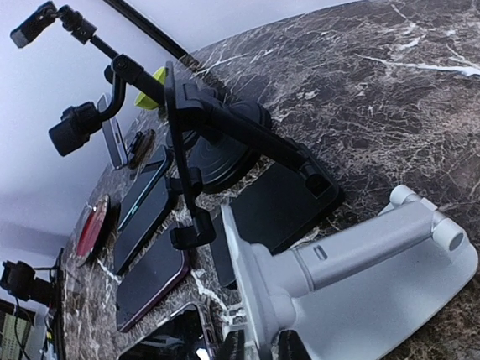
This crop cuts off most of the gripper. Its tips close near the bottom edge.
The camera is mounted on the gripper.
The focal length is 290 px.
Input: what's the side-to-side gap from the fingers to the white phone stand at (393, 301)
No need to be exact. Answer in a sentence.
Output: The lateral offset of the white phone stand at (393, 301) from the gripper fingertips is 6 centimeters to the right.
